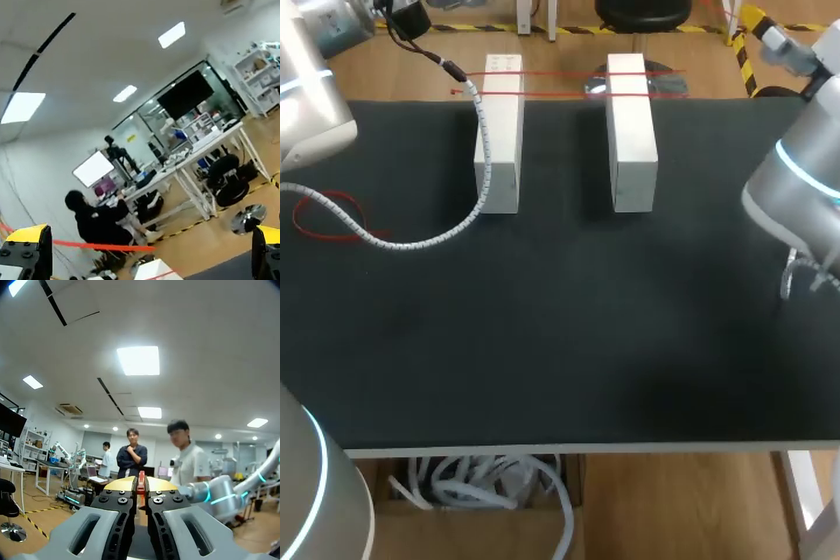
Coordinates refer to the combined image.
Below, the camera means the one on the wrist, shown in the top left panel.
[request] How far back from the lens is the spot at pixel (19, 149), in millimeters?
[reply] 2781 millimeters
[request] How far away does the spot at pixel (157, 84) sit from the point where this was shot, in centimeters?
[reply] 568.3 centimeters
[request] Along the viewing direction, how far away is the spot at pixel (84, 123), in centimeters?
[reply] 487.0 centimeters
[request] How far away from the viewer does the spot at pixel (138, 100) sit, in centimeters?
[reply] 558.5 centimeters
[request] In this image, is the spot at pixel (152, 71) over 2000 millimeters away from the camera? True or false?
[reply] True
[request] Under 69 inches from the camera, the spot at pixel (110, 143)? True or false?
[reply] False
